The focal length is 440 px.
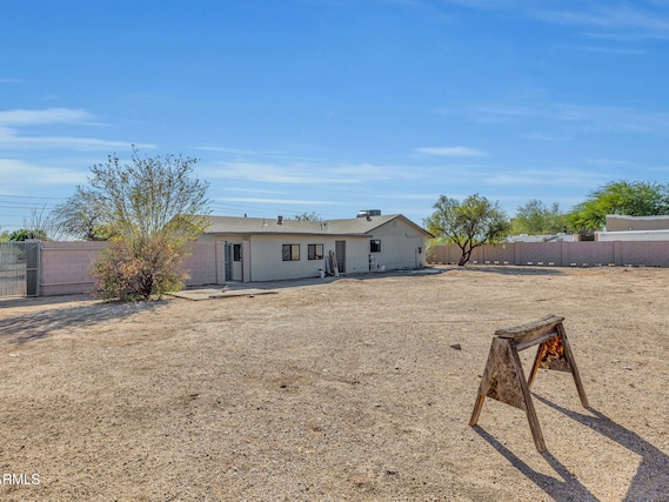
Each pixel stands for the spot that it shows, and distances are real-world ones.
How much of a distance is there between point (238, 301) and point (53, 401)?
8711mm

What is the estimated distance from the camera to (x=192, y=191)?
50.4 feet

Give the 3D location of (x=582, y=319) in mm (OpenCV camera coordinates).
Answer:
(5420, 1491, 9537)

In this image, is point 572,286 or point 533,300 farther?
point 572,286

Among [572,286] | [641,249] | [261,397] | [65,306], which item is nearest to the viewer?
[261,397]

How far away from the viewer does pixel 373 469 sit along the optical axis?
124 inches

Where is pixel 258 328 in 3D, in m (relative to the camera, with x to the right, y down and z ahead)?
(-1.52, 1.55, 8.68)

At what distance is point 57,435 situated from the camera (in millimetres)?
3688

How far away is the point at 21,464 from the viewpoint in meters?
3.20

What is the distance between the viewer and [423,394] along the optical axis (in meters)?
4.77

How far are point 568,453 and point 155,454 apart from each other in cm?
323

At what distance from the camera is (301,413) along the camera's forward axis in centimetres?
421

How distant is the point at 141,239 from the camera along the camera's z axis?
14.1m

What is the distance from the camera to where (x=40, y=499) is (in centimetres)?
276

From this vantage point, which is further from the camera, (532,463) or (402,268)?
(402,268)

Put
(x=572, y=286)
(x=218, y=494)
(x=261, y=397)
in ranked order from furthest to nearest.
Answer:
(x=572, y=286), (x=261, y=397), (x=218, y=494)

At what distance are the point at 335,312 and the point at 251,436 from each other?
7.26 m

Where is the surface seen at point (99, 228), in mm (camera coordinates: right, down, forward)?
(-7734, -733, 14298)

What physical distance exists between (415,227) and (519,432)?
88.9ft

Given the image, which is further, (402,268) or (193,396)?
(402,268)

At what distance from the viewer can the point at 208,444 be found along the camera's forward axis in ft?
11.5

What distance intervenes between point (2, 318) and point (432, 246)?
3180cm

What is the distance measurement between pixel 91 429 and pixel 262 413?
150 cm
